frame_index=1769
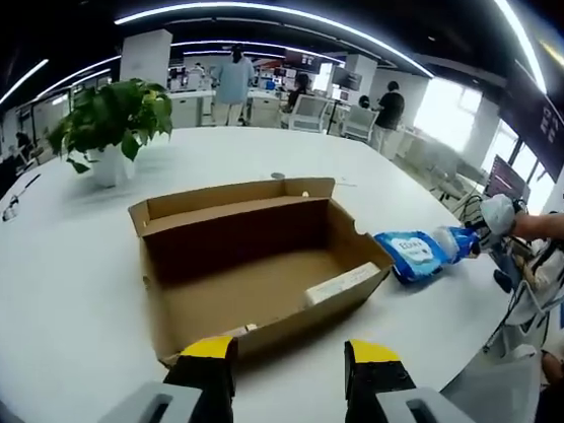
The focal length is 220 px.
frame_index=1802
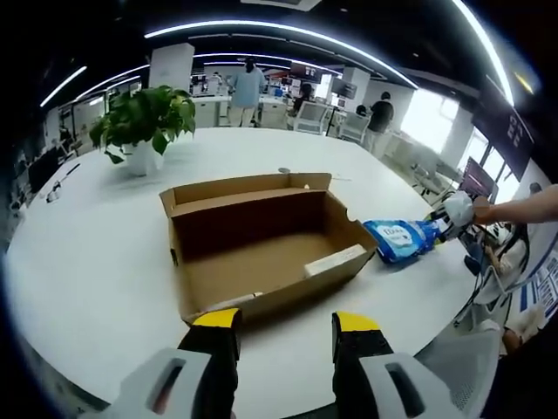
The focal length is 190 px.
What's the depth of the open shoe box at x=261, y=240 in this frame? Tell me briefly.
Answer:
It's roughly 0.34 m from the lens.
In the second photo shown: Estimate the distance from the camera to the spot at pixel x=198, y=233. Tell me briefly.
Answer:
0.27 m or so.
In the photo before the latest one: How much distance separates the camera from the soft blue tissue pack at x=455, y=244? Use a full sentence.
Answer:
The camera is 0.35 m from the soft blue tissue pack at x=455, y=244.
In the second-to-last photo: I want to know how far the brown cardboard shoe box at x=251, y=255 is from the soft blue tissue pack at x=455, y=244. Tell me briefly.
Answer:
0.42 m or so.
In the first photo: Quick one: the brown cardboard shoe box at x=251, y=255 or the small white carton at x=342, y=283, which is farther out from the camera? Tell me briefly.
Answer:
It's the brown cardboard shoe box.
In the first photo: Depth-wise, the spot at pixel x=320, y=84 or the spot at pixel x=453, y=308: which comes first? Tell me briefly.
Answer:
Closer: the spot at pixel x=453, y=308
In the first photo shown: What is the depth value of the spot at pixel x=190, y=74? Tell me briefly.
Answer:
Roughly 4.08 m from the viewpoint.
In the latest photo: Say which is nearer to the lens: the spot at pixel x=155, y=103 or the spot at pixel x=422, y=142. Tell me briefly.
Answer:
That would be the spot at pixel x=155, y=103.
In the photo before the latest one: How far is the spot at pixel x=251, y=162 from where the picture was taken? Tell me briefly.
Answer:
Around 0.64 m.
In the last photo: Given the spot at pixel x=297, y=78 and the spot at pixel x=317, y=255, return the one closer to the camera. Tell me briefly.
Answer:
The spot at pixel x=317, y=255 is closer.
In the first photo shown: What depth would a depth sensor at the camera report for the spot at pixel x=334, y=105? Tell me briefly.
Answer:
Around 3.30 m.
